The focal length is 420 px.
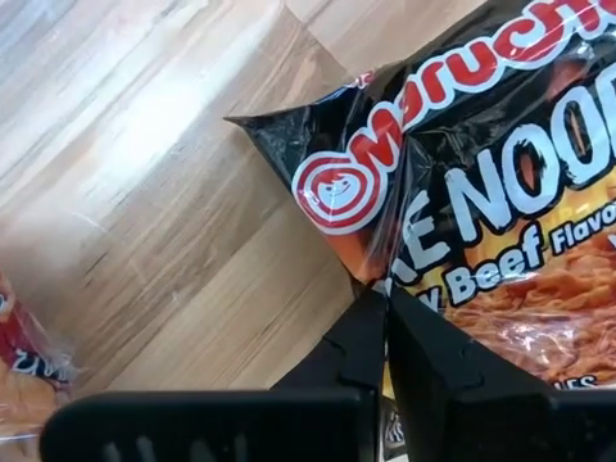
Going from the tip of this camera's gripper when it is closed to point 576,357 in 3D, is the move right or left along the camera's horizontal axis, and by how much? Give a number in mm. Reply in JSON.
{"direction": "right", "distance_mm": 49}

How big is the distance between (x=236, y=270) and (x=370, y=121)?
0.206ft

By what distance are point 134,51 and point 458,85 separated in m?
0.090

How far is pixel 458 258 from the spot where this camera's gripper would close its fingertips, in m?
0.024

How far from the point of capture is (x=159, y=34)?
0.404 feet

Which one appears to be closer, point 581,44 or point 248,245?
point 581,44

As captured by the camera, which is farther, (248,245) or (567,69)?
(248,245)

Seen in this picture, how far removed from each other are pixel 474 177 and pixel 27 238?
118 millimetres

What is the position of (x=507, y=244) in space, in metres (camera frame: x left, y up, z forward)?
(-0.048, -0.003, 0.095)

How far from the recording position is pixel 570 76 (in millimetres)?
87

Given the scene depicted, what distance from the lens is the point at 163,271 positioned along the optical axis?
0.127 meters

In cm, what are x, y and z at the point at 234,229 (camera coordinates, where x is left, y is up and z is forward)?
(2.2, 0.1, 13.0)

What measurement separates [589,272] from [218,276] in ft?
0.334

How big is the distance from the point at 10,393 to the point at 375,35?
137mm

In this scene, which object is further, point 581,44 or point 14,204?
point 14,204

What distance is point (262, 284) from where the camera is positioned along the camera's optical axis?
5.23 inches

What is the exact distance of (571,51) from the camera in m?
0.086

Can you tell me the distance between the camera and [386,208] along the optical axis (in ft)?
0.321

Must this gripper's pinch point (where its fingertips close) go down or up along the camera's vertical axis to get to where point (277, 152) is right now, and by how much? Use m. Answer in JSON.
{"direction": "up", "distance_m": 0.039}

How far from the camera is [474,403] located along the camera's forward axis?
0.051m

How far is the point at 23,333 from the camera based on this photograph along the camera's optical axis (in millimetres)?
98

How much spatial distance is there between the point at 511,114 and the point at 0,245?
0.441 ft

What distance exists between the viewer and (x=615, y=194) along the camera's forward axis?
0.292 feet

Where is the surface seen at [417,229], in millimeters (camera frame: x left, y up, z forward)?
(-26, 0, 97)

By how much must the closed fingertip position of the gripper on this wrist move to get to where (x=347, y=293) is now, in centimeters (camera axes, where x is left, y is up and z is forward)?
(0.7, -0.1, 3.1)
